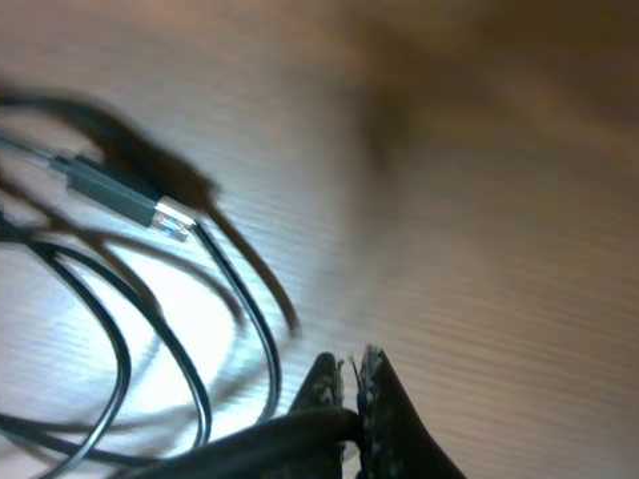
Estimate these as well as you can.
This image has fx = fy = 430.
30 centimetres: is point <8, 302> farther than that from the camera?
no

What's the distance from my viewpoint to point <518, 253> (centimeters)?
17.0 centimetres

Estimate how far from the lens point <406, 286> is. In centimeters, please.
17.2 centimetres

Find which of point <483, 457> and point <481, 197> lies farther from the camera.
point <483, 457>

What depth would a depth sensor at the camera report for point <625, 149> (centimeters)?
16.1 centimetres

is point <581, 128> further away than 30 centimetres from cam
no

